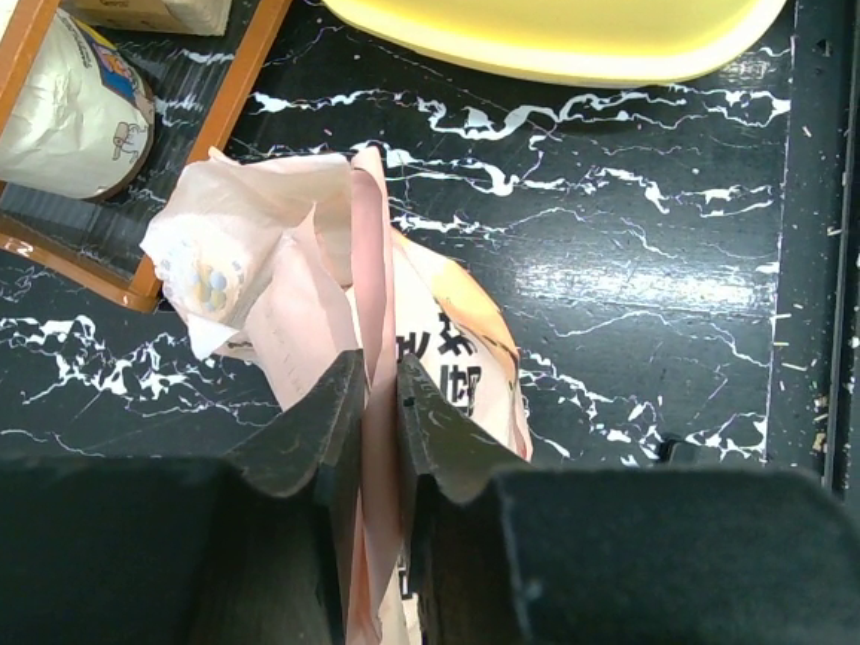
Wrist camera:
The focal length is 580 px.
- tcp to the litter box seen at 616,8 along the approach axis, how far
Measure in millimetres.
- About 205 millimeters along the axis.
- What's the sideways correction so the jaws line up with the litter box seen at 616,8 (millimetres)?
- About 113 millimeters to the right.
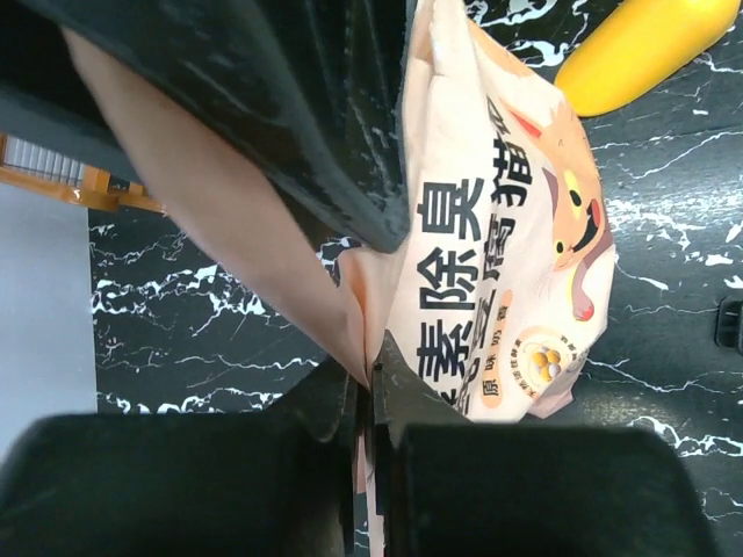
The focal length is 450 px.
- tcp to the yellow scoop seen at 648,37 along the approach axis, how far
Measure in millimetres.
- About 223 millimeters along the axis.
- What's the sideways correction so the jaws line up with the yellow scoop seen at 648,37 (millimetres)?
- About 176 millimeters to the right.
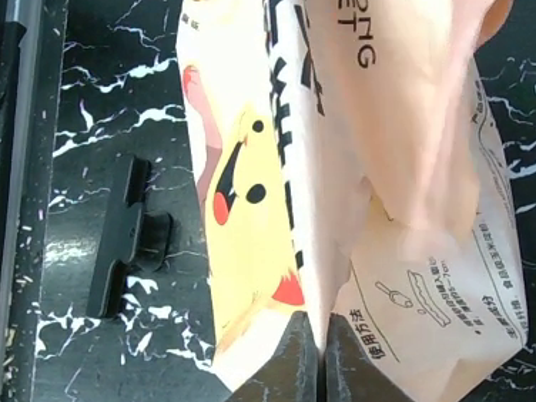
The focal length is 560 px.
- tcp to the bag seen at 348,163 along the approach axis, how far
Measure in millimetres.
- About 27 millimeters along the axis.
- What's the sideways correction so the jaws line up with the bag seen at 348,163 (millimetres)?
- About 6 millimeters to the right.
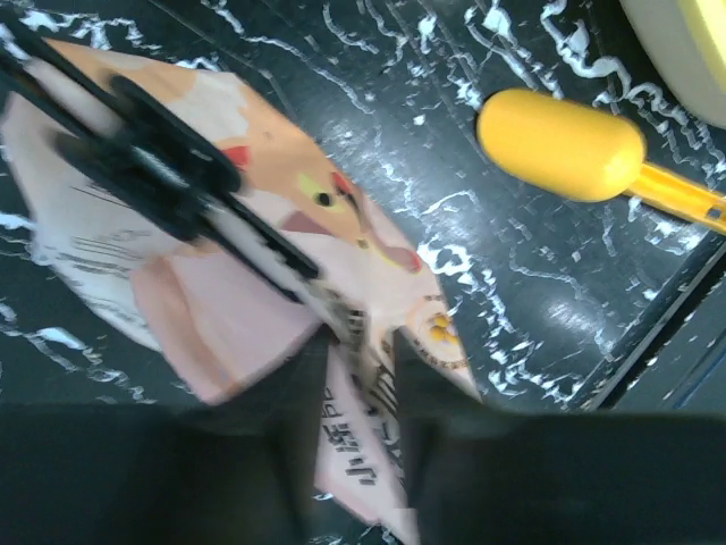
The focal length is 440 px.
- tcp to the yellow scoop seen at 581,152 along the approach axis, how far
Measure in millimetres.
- About 167 millimeters along the axis.
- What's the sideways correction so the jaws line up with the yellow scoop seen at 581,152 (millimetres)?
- About 142 millimeters to the right.
